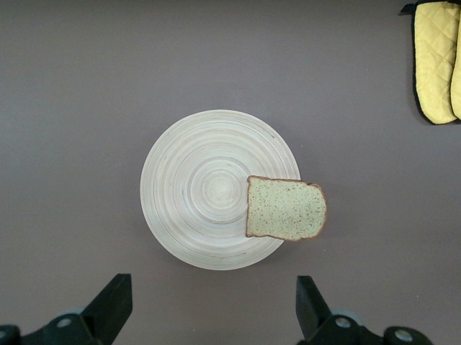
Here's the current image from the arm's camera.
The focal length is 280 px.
150 mm forward along the gripper axis — would that still leave it short of the bread? Write 1 for yes and 0 for no.
=> 1
200 mm forward along the gripper axis — would that still leave it short of the plate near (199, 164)? Write 1 for yes and 0 for no.
=> 1
I want to point straight at the plate. In my camera view, up or down?
=> up
Verify: TCP axis passes within 49 mm of the bread. Write 1 for yes and 0 for no.
=> 0
Determine whether the plate is positioned to the right of the gripper in the frame. Write 1 for yes and 0 for no.
=> 0
